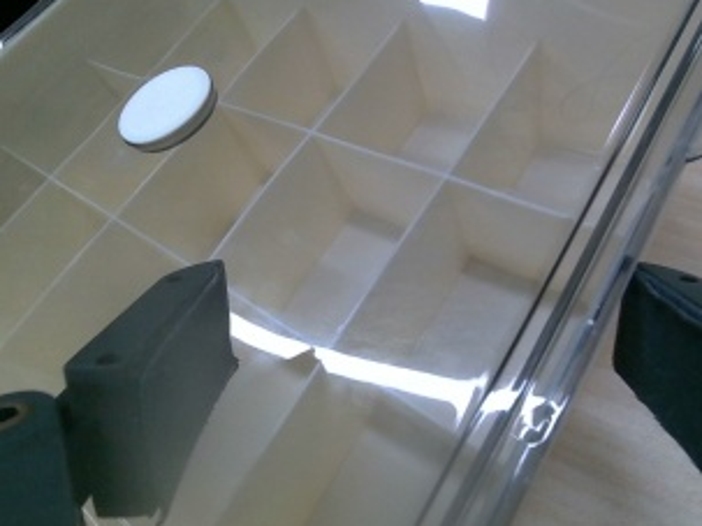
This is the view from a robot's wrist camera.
Prompt: With pixel [626, 214] as zero, what's the depth of pixel [564, 40] (centimeters)? Roughly is fine. Format: JSON
Response: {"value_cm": 6}

Prompt: Is the camera more than 8 centimetres away from the disc at [165, 107]? Format: JSON
Response: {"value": true}

Prompt: Is pixel [209, 26] or pixel [466, 288] the nearer one? Format: JSON
Response: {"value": "pixel [466, 288]"}

Prompt: Distance between pixel [466, 288] and the disc at [165, 107] please
[centimeters] Roughly is fine. Format: JSON
Response: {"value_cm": 12}

Prompt: which is nearer, pixel [445, 411] or pixel [404, 121]
Format: JSON
Response: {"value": "pixel [445, 411]"}

Prompt: Camera-to-pixel [536, 239] range (centimeters)? Roughly is fine. Format: JSON
Response: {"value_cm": 15}

Prompt: How far apart, point to point, are pixel [564, 40] and pixel [404, 121] (centimeters)? Roughly is fine. Format: JSON
Response: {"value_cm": 7}

